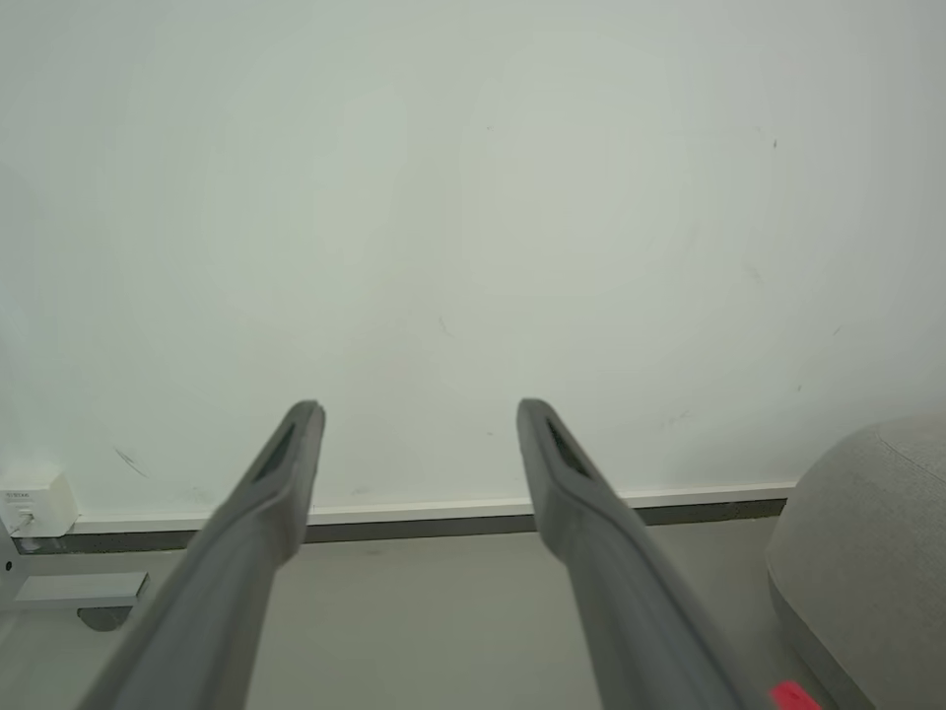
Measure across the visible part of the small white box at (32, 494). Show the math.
Physical size ≈ 10.6 cm
Opposite edges: (22, 470), (49, 536)
Size in the image = sqrt((49 - 22)^2 + (536 - 470)^2) = 71 px
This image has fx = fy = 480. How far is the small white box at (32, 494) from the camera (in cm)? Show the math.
Depth = focal length * physical size / size in the image = 480 * 10.6 / 71 = 71.7 cm
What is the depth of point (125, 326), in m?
0.621
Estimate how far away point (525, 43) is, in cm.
51.7
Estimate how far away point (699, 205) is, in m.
0.601
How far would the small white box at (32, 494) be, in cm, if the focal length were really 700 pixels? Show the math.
Depth = focal length * physical size / size in the image = 700 * 10.6 / 71 = 104.5 cm
